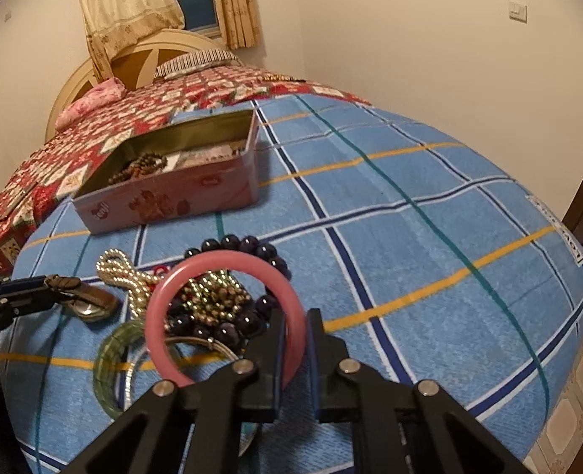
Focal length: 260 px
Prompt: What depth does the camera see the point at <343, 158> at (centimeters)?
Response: The point at <343, 158> sits about 25.7 cm away.

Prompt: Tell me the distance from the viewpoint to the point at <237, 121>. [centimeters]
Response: Estimated at 30.3 cm.

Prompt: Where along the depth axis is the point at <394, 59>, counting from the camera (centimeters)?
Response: 115.0 cm.

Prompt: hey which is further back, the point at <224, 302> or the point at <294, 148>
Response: It's the point at <294, 148>.

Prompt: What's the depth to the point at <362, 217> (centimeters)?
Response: 18.9 cm or so.

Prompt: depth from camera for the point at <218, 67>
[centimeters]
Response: Maybe 148.7 cm.

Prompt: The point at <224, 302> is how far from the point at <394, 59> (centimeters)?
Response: It's about 160.9 cm.

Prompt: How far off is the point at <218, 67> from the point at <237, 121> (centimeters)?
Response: Somewhere around 164.8 cm.

